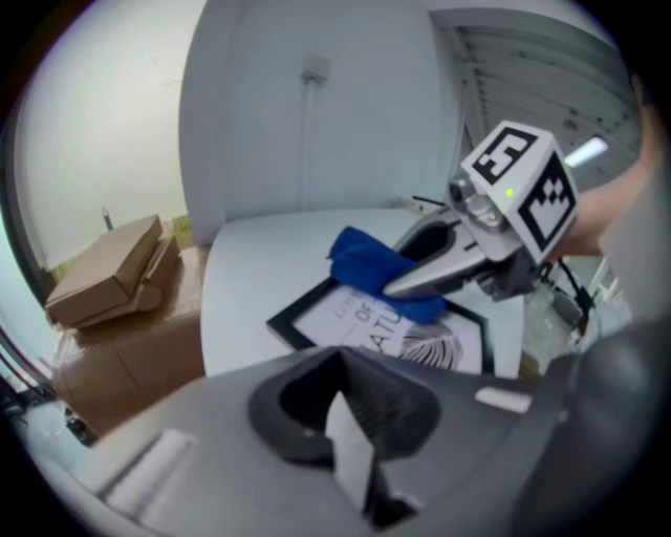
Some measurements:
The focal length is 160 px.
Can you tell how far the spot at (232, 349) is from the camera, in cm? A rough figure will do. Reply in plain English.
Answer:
Depth: 11 centimetres.
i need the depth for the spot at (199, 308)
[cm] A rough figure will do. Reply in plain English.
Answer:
Approximately 20 centimetres.
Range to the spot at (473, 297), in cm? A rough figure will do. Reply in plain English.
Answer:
Roughly 19 centimetres.
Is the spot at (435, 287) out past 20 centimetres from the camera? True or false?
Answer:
false
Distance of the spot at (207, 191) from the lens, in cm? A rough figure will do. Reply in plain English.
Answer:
Depth: 31 centimetres.
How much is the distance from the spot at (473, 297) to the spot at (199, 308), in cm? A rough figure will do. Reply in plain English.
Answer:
Close to 42 centimetres.
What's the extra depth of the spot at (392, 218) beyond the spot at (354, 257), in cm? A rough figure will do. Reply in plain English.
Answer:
Roughly 38 centimetres.
